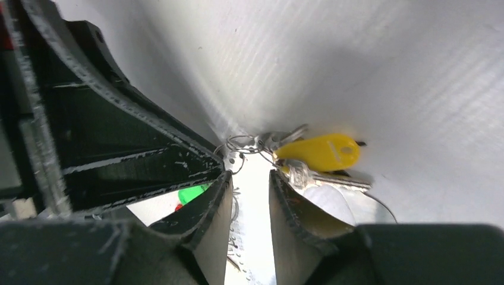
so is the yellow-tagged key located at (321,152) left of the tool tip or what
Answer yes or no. No
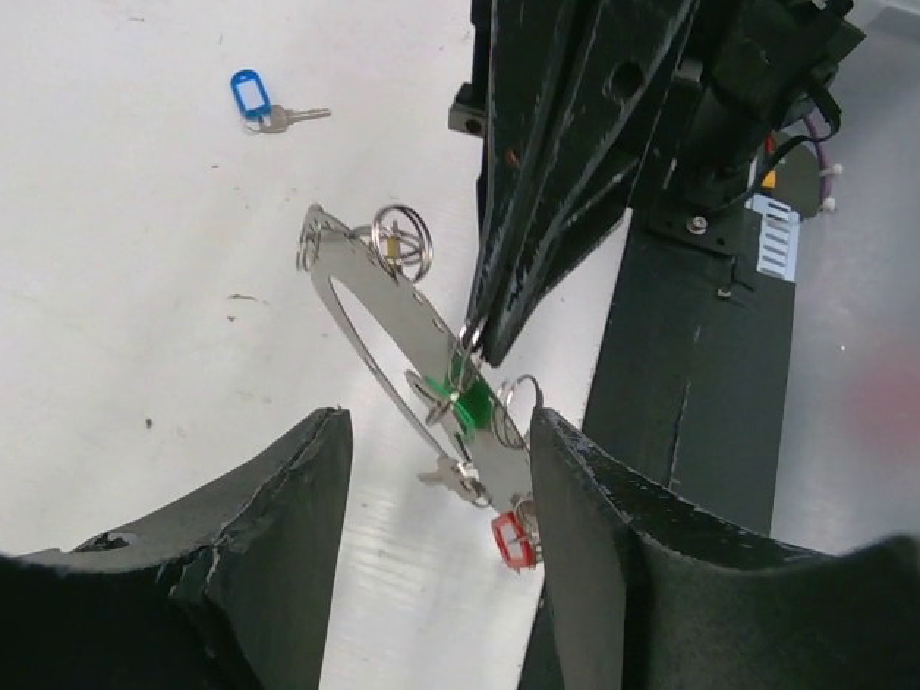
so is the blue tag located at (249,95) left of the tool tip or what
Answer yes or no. Yes
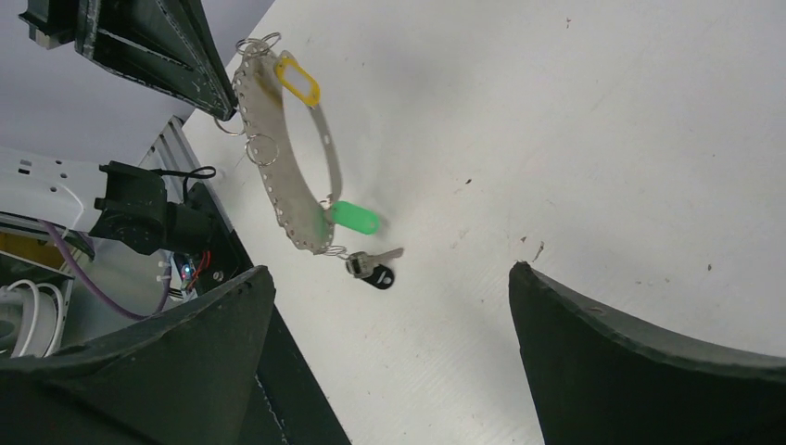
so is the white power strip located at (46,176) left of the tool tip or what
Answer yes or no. Yes
